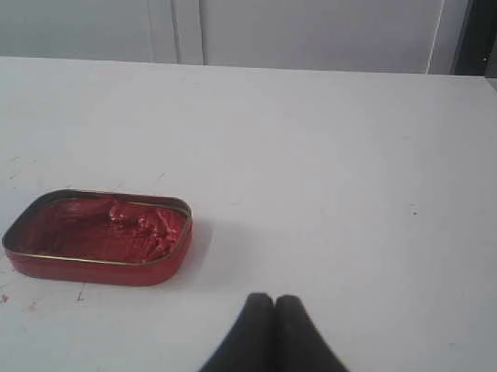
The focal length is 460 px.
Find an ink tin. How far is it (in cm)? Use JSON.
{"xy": [99, 236], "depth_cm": 35.9}
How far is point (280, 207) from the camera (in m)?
0.410
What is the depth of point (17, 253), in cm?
33.1
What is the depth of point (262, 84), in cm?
62.8
